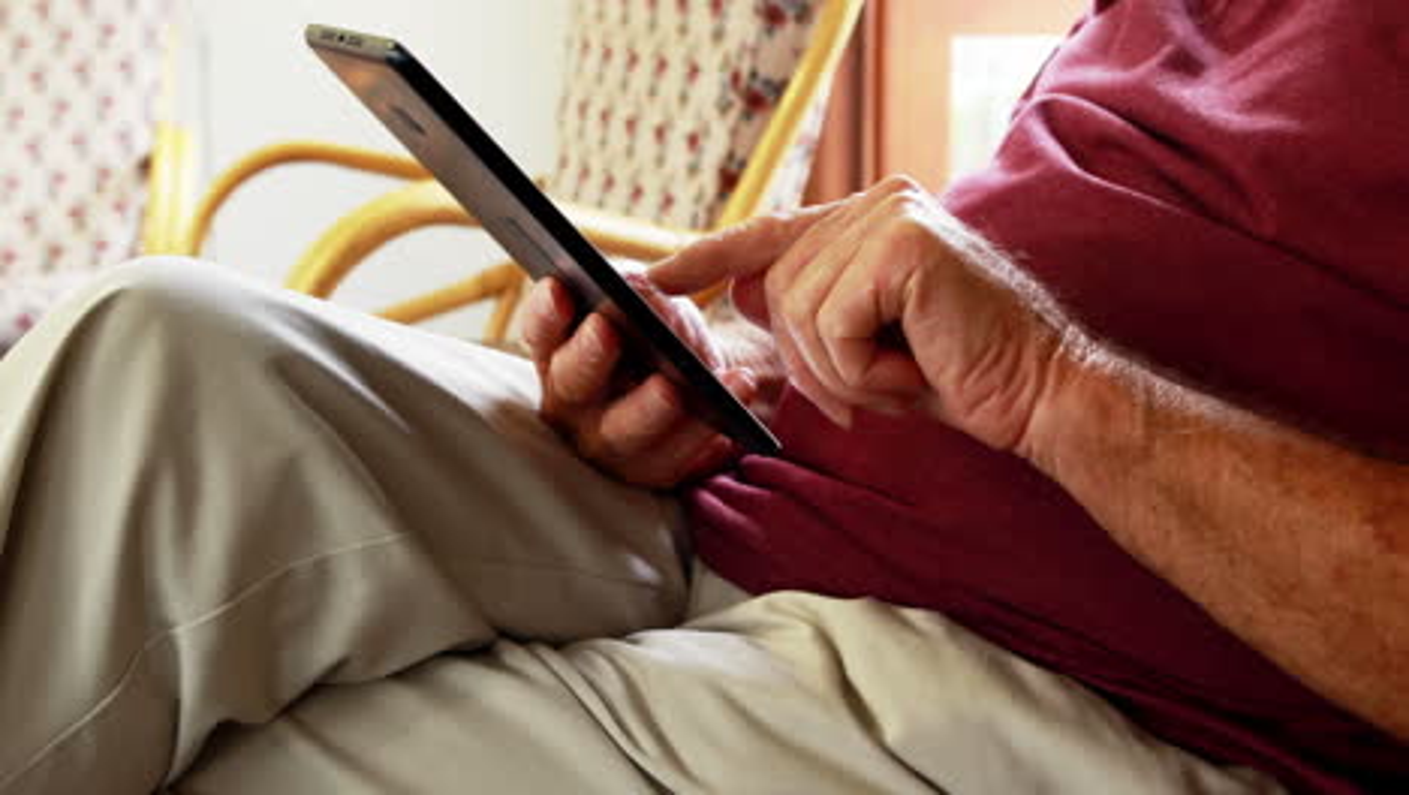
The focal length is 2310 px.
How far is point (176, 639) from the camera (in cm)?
77.5
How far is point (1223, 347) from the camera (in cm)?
85.8
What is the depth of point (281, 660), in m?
0.80
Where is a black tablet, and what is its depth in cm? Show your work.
Location: (519, 212)
Edges: (314, 25), (772, 453)
Apparent span = sqrt((772 - 314)^2 + (453 - 25)^2) = 627 px
Real span ≈ 22.5 cm
Distance = focal length * real span / apparent span = 2310 * 22.5 / 627 = 82.9 cm
